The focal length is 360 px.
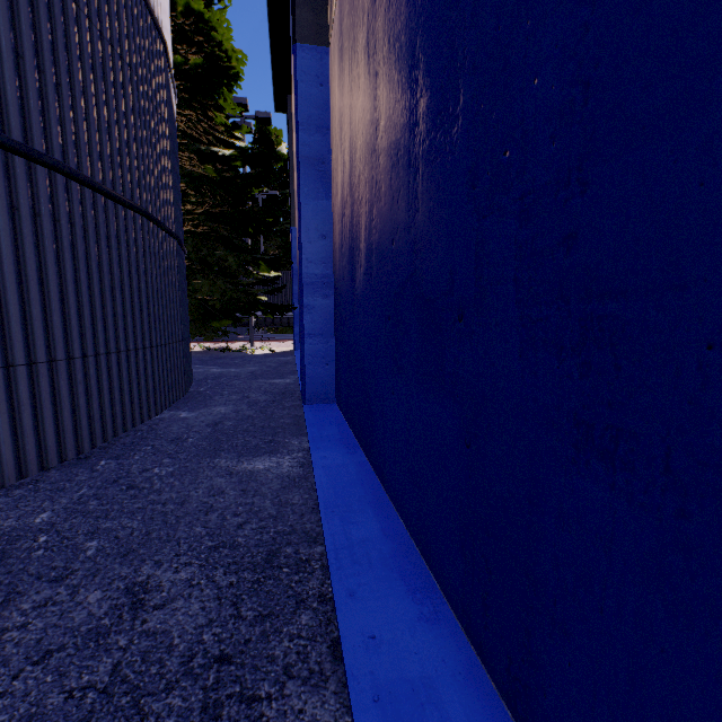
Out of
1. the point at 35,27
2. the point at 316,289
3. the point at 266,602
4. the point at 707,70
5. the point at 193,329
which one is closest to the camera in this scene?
the point at 707,70

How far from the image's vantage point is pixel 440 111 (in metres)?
1.55

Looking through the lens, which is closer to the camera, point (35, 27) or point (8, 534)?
point (8, 534)

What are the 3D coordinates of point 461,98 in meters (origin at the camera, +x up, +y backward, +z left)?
(0.99, -1.36, -0.38)

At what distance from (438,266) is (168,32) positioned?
28.6ft

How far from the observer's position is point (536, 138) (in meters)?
0.97

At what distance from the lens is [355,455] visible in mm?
3445

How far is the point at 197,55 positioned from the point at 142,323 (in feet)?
36.4

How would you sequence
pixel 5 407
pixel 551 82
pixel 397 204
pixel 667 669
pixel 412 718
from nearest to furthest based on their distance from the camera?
pixel 667 669
pixel 551 82
pixel 412 718
pixel 397 204
pixel 5 407

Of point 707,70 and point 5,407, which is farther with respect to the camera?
point 5,407

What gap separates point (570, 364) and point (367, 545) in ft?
5.45

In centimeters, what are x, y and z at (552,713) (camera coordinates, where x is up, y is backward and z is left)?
(-96, -98, -52)

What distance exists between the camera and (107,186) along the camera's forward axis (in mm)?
4109

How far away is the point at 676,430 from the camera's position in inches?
25.1

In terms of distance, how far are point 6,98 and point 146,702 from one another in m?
4.31

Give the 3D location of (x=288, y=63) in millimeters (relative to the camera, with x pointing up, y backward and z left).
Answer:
(10203, -12391, 2497)

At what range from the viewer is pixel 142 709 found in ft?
4.11

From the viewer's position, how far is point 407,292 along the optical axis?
2047 millimetres

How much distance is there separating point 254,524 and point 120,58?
561 centimetres

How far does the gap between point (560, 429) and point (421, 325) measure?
40.2 inches

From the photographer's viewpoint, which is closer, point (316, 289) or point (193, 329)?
point (316, 289)

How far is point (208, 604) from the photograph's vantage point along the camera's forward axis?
1.71m

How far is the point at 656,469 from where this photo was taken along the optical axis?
676mm
